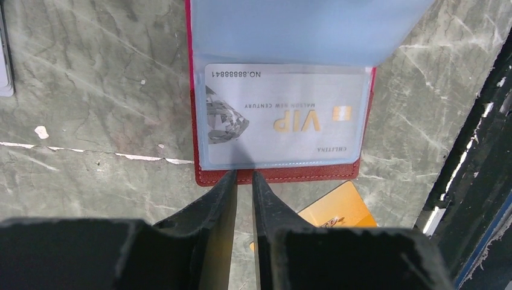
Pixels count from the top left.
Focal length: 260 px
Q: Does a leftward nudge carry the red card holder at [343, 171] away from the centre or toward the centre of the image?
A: toward the centre
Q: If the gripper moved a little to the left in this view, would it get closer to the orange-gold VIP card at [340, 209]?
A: no
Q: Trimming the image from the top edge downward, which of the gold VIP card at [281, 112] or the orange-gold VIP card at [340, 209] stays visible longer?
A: the orange-gold VIP card
